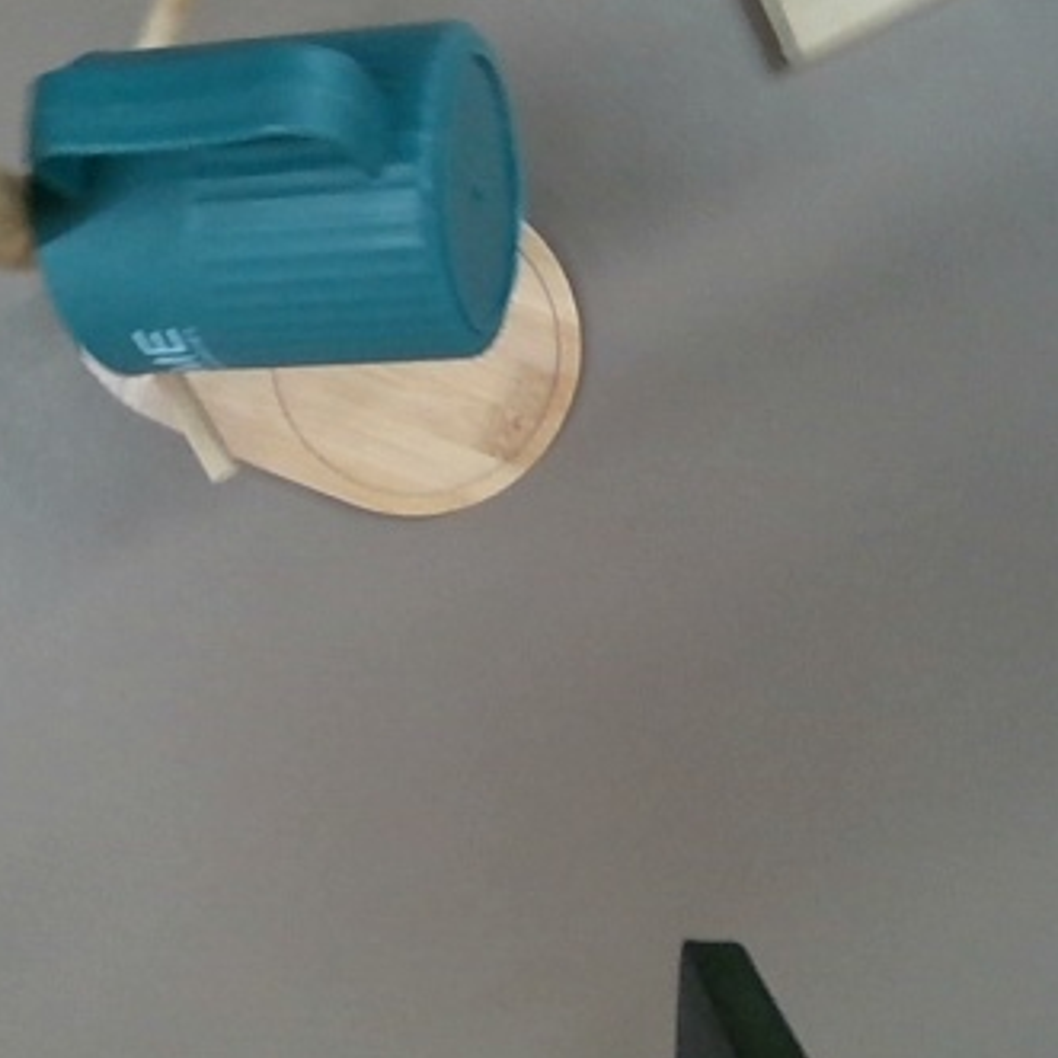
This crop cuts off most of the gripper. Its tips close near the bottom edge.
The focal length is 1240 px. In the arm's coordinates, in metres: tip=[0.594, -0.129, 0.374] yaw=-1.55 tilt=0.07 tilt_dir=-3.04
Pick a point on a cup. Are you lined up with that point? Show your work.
Cup: at (266, 196)
Spot straight below the gripper: (362, 552)
Offset right in the picture ~ -0.013 m
Offset up in the picture ~ 0.120 m
Picture right, in the arm's axes = (cos(yaw), sin(yaw)) = (cos(-1.55), sin(-1.55)) = (0.021, -1.000)
Picture up, in the arm's axes = (-sin(yaw), cos(yaw)) = (1.000, 0.021)
Move = offset right * picture right + offset up * picture up = -0.013 * (0.021, -1.000) + 0.120 * (1.000, 0.021) = (0.120, 0.016) m
New position = tip + move = (0.594, -0.129) + (0.120, 0.016) = (0.714, -0.113) m
Distance to move = sqrt(0.120**2 + 0.016**2) = 0.121 m
Lined up (within 0.02 m)? 0.121 >= 0.02, so no
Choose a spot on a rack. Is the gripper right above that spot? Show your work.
Rack: at (461, 404)
Spot straight below the gripper: (362, 552)
Offset right in the picture ~ 0.044 m
Offset up in the picture ~ 0.064 m
Picture right, in the arm's axes = (cos(yaw), sin(yaw)) = (cos(-1.55), sin(-1.55)) = (0.021, -1.000)
Picture up, in the arm's axes = (-sin(yaw), cos(yaw)) = (1.000, 0.021)
Move = offset right * picture right + offset up * picture up = 0.044 * (0.021, -1.000) + 0.064 * (1.000, 0.021) = (0.065, -0.043) m
New position = tip + move = (0.594, -0.129) + (0.065, -0.043) = (0.659, -0.172) m
Distance to move = sqrt(0.065**2 + (-0.043)**2) = 0.078 m
Lined up (within 0.02 m)? 0.078 >= 0.02, so no
